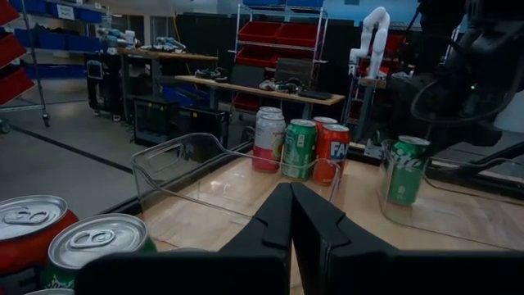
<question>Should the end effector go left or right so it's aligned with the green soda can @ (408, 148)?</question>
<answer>Right.</answer>
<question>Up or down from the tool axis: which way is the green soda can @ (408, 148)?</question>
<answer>Down.</answer>
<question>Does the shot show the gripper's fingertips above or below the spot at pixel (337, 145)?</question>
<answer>Below.</answer>
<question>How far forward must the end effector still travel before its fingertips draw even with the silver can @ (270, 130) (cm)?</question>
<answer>43.7 cm.</answer>
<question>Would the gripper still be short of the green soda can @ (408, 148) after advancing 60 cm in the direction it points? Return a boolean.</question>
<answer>False</answer>
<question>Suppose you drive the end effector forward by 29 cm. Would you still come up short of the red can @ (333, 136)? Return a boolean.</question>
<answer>True</answer>
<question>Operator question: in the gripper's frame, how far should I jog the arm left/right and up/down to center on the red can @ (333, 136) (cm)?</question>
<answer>Right: 12.5 cm and down: 9.7 cm.</answer>
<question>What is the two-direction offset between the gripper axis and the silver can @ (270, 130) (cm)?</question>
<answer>Right: 0.2 cm and down: 9.6 cm.</answer>
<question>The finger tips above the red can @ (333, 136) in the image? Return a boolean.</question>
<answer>False.</answer>
